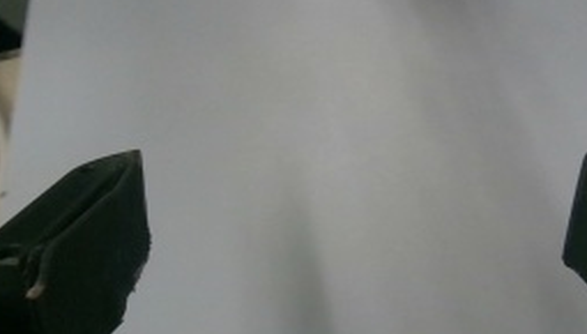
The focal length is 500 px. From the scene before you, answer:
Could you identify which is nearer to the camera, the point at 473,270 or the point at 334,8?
the point at 473,270

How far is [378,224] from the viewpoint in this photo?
0.678 feet

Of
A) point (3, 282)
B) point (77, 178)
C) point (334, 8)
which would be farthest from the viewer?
point (334, 8)

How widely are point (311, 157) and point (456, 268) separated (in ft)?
0.250

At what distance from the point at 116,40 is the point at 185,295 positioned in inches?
5.69

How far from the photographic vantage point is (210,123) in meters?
0.235

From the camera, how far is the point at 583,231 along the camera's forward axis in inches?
3.33

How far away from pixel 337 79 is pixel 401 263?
96 mm

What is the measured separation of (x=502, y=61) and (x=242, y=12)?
13.8 cm

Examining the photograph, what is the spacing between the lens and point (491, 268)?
196mm

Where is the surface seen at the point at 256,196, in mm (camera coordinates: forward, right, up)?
(215, -16, -13)

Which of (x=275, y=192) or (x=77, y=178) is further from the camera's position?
(x=275, y=192)

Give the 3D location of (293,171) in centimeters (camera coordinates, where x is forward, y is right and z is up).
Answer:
(22.0, 0.0, -0.2)

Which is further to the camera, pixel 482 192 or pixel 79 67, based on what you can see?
pixel 79 67

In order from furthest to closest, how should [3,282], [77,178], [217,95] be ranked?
[217,95] > [77,178] > [3,282]

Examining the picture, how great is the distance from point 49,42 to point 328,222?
178mm

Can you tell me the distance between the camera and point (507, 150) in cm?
22.2

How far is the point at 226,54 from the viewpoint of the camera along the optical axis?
255 millimetres

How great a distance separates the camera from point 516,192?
21.2 cm

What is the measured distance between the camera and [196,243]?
206mm

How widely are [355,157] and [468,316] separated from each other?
79 millimetres

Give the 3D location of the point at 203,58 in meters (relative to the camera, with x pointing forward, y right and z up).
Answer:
(0.254, -0.046, 0.055)

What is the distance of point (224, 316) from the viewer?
0.626 feet
